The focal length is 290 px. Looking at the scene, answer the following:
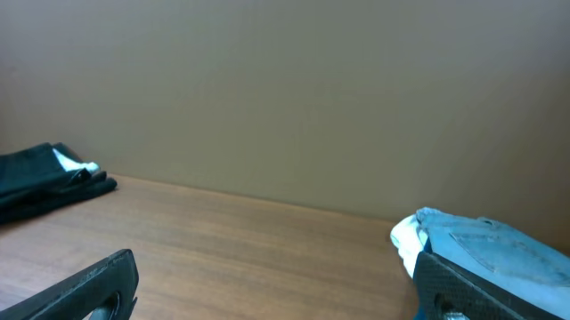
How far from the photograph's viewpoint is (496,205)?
56.8cm

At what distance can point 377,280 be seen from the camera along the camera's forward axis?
1.417 feet

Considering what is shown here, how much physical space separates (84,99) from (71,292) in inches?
30.80

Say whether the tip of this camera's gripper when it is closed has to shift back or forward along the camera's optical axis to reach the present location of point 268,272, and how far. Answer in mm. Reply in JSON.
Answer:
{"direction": "forward", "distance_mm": 336}

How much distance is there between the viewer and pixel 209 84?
61.4cm

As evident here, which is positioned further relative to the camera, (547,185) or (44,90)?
(44,90)

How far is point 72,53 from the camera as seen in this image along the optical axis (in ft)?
2.165

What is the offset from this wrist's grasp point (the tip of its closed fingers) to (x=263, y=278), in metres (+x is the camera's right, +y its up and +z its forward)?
(-0.028, -0.139, 0.323)

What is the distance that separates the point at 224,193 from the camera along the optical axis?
0.686 metres

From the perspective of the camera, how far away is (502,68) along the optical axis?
0.494 metres

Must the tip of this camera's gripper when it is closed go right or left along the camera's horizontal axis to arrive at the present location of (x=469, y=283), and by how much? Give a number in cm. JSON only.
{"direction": "right", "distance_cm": 4.6}

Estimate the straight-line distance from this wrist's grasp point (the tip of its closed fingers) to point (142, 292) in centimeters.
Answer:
36.3

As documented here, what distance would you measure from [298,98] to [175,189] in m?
0.364

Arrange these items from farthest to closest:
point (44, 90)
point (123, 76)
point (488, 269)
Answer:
point (44, 90) > point (123, 76) > point (488, 269)

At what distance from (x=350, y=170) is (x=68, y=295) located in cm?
57.8

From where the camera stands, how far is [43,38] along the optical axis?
66.3 centimetres

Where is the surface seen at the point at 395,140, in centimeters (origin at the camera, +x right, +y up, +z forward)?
(22.5, 3.6, 57.1)

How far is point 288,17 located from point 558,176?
582 mm

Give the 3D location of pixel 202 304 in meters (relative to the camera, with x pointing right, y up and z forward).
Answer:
(-0.101, -0.185, 0.365)

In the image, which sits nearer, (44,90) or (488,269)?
(488,269)

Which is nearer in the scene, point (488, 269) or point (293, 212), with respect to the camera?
point (488, 269)

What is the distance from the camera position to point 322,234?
54.8 centimetres

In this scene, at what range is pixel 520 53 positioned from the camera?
0.482 m

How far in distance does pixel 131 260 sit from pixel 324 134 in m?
0.530

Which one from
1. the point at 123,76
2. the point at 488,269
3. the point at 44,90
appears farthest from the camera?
the point at 44,90

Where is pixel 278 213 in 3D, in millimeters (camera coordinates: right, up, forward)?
(-8, -115, 608)

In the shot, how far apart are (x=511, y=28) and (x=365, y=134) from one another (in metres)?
0.291
